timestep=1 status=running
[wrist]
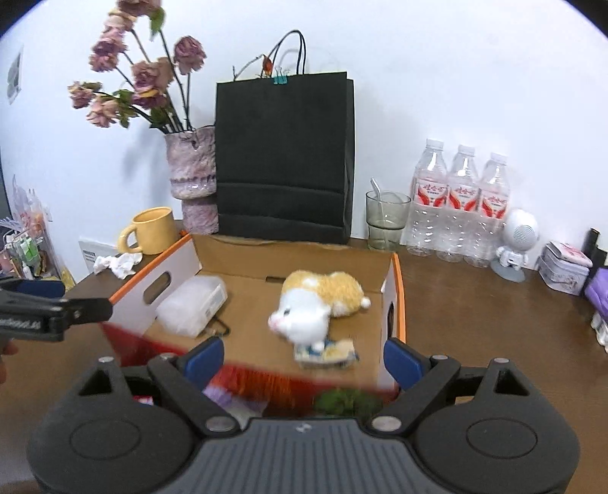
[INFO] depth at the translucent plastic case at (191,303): 32 cm
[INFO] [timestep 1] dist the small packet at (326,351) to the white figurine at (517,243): 43 cm
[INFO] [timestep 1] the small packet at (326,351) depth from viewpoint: 29 cm
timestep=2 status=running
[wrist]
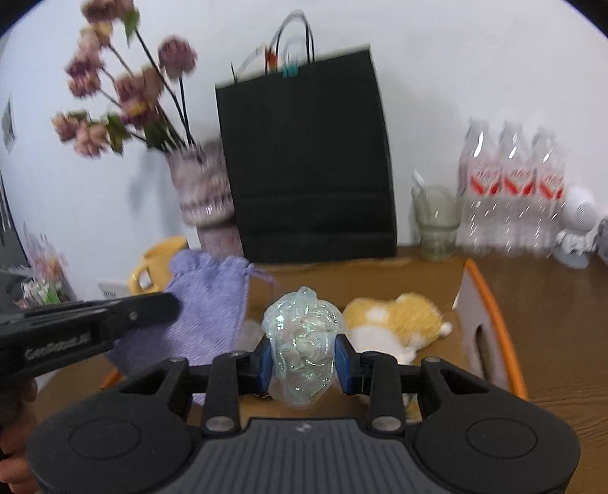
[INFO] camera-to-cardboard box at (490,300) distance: 21 cm
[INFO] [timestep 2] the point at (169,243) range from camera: 52 cm
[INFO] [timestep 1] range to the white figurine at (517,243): 42 cm
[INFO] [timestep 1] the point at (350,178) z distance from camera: 50 cm
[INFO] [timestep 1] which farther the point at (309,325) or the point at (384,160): the point at (384,160)
